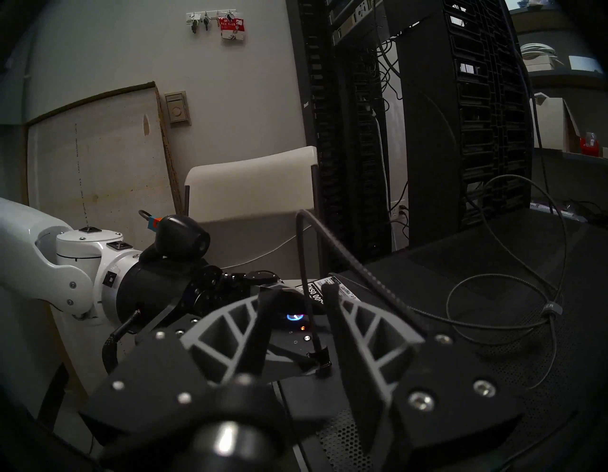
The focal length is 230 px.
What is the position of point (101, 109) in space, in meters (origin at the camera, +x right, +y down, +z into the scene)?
(-0.741, -0.452, 0.708)

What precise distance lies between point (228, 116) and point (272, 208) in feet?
1.598

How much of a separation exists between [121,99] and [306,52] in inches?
29.10

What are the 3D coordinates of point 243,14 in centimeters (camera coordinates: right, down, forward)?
(-24.6, -93.2, 84.4)

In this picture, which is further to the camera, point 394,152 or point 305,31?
point 394,152

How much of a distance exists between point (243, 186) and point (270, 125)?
15.36 inches

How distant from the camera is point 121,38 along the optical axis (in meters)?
0.715

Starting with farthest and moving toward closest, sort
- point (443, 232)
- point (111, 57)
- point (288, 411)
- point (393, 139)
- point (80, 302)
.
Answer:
1. point (393, 139)
2. point (111, 57)
3. point (443, 232)
4. point (80, 302)
5. point (288, 411)

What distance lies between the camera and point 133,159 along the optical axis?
2.513ft

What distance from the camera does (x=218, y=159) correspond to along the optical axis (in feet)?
3.152

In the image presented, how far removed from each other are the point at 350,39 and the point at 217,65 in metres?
0.544

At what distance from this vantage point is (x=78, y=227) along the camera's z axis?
2.359 ft

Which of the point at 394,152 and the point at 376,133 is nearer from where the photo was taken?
the point at 376,133

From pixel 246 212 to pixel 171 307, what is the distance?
0.648 m

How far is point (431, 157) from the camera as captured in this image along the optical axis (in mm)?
431

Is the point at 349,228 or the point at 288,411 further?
the point at 349,228

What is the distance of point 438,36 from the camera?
332 millimetres

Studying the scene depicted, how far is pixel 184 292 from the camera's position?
6.66 inches

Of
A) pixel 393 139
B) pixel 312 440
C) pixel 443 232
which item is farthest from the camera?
pixel 393 139

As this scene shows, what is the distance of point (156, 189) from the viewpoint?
2.618ft

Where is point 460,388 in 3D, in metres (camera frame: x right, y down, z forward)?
(0.040, 0.040, 0.049)

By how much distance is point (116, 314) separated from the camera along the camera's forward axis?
18.0 cm

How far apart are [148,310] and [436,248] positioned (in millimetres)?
381
